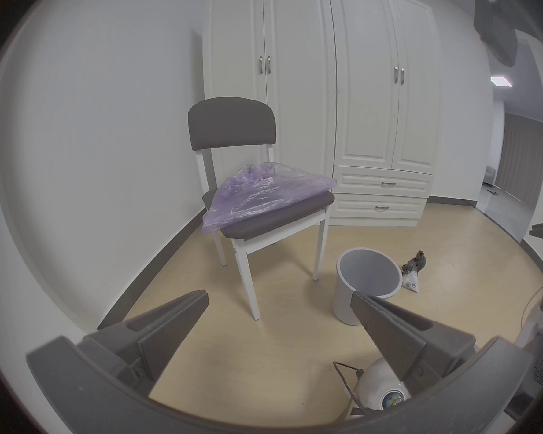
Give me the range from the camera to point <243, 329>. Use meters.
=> Approx. 0.531 m
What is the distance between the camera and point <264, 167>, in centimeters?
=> Approx. 57.6 cm
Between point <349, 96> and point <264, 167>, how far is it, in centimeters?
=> Approx. 68.9 cm
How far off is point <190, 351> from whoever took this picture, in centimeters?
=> Approx. 43.8 cm
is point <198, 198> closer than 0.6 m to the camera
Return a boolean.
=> False
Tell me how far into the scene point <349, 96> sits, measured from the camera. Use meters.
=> Approx. 0.696 m
